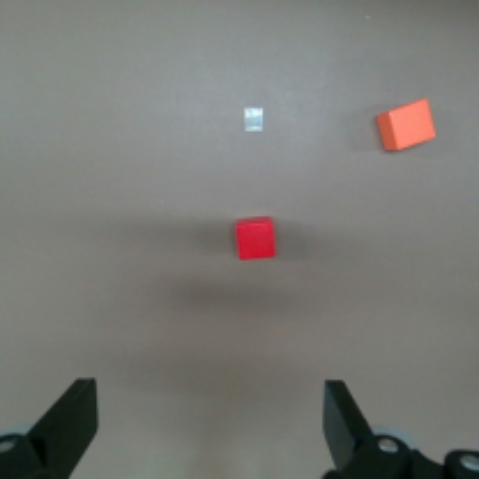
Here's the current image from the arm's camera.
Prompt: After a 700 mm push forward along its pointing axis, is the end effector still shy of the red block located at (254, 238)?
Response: No

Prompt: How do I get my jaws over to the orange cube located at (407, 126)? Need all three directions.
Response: Right: 221 mm, up: 180 mm and forward: 329 mm

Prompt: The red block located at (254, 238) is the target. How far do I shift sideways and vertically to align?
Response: Right: 34 mm and up: 39 mm

